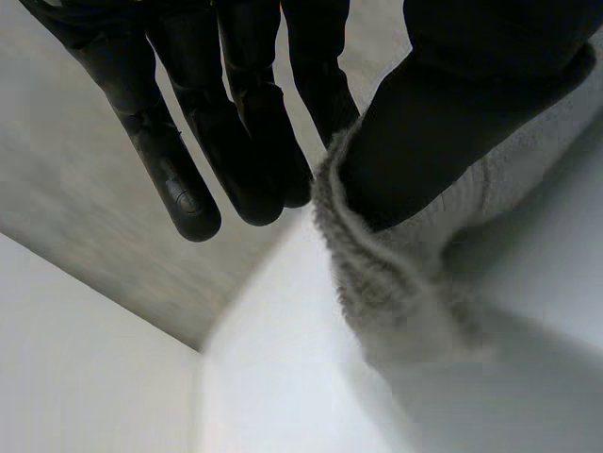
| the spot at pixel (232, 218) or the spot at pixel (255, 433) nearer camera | The spot at pixel (255, 433) |
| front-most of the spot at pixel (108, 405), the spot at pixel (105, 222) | The spot at pixel (108, 405) |
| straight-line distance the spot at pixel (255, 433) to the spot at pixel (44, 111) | 55.9 centimeters |
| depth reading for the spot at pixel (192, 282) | 66.8 centimeters |
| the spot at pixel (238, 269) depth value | 68.5 centimeters |
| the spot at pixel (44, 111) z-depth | 56.7 centimeters |
